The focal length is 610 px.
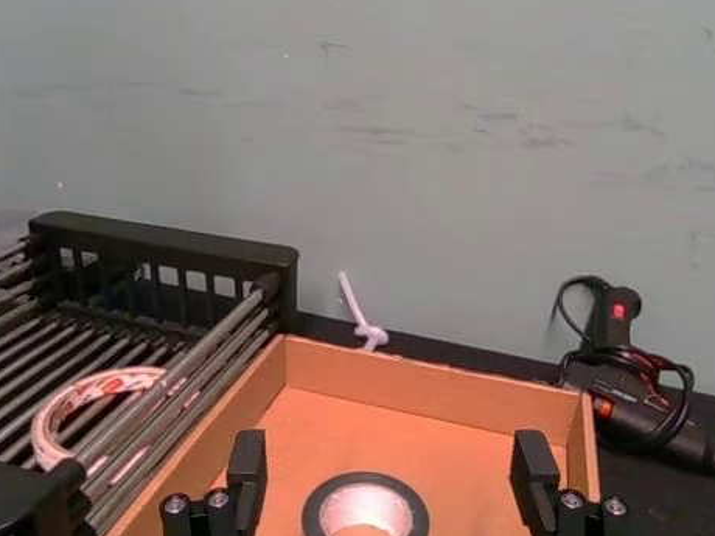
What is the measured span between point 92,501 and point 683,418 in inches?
12.29

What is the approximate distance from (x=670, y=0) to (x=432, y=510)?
13.13 inches

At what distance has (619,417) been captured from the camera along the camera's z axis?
365 mm

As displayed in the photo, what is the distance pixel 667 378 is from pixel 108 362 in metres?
0.393

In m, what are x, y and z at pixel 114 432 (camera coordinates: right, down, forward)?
(-0.103, 0.070, 0.260)

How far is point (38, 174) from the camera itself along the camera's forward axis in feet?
1.940

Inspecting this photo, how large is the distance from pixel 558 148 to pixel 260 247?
218 mm

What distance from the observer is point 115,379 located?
15.26 inches

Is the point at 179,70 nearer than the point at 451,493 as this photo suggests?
No

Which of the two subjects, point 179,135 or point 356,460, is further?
point 179,135

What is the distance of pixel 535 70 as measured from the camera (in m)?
0.407

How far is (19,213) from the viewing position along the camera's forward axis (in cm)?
58.9

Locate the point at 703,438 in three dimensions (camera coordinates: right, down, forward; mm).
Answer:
(203, 101, 354)

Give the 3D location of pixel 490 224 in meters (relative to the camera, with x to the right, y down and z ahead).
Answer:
(0.099, -0.032, 0.454)

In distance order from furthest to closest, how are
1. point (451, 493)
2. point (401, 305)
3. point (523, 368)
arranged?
1. point (401, 305)
2. point (523, 368)
3. point (451, 493)

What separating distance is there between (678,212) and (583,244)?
6.5 centimetres

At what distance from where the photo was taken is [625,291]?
42.6 centimetres

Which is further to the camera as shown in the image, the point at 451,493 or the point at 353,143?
the point at 353,143

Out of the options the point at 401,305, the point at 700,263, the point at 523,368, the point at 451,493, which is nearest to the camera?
the point at 451,493

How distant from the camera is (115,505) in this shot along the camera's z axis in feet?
0.868

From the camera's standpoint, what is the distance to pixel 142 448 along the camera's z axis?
11.03 inches

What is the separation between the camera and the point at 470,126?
0.434m

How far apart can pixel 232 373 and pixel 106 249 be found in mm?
156
